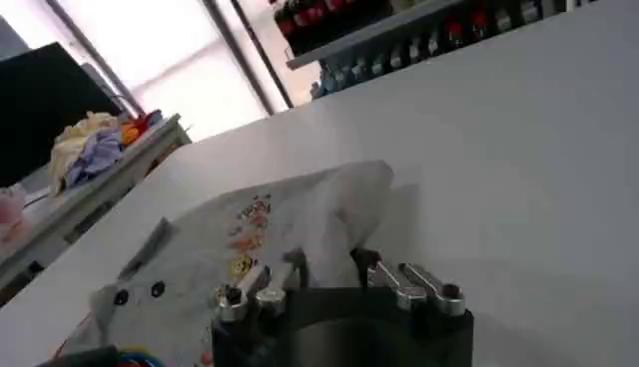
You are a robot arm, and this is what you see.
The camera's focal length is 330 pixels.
Let me know the length of the cloth at (101, 155). Give it in centimeters.
19.2 cm
distance camera the cloth at (101, 155)
Give it in centimeters.
104.5 cm
